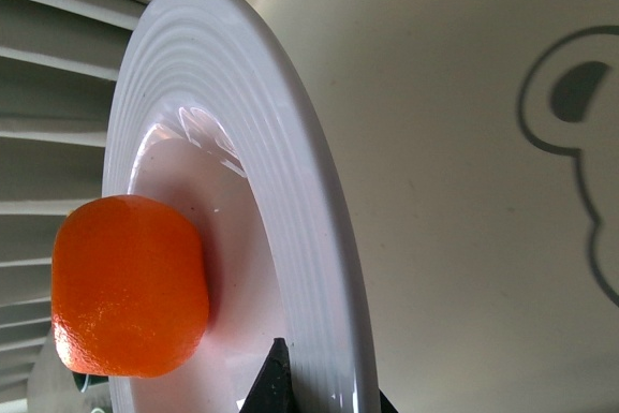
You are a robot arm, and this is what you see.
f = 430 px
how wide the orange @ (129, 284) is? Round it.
Probably around 5 cm.
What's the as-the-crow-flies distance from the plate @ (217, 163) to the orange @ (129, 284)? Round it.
About 5 cm apart.
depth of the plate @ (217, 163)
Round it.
Around 15 cm.
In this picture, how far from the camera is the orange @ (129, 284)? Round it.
Approximately 14 cm.
